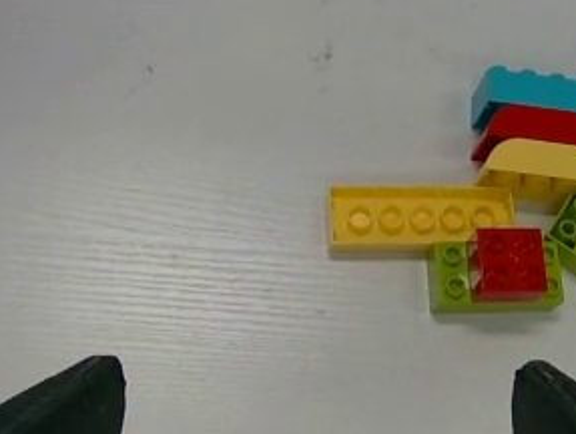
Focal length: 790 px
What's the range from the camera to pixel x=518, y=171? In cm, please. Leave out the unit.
38.0
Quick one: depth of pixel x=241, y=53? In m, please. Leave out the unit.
0.431
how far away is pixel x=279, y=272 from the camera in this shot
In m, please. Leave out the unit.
0.387
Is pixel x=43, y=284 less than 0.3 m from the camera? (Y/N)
N
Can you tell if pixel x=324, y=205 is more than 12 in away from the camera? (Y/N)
Y
